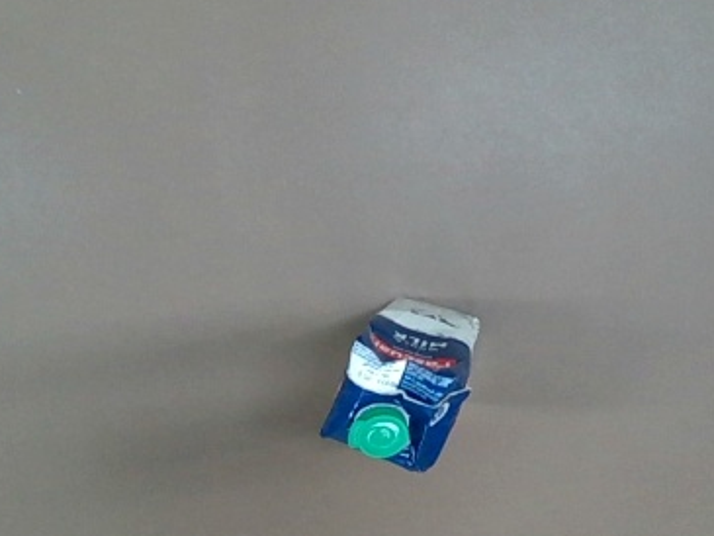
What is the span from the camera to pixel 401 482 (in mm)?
644

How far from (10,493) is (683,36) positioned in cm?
68.6

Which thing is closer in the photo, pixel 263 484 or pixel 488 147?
pixel 488 147

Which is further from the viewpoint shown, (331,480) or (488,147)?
(331,480)

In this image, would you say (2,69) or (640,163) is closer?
(640,163)

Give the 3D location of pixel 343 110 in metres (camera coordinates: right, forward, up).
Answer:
(-0.010, 0.614, 0.126)

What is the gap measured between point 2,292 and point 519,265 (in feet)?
1.428

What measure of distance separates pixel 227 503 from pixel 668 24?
53.9 cm

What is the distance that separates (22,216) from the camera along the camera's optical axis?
2.139 feet

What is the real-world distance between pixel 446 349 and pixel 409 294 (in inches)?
5.71

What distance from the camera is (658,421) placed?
2.018 feet

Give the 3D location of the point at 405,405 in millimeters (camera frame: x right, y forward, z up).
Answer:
(28, 431, -79)

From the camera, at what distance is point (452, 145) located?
1.996 feet

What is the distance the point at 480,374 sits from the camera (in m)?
0.626

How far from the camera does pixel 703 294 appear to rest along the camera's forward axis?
0.600 m

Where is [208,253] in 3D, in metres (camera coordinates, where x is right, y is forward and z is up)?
(-0.122, 0.639, 0.012)

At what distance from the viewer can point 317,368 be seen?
2.102 ft

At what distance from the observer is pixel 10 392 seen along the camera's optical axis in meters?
0.671

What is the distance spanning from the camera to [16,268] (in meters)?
0.658

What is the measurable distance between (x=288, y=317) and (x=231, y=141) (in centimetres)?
15.1

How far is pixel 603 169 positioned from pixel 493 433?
23.7cm
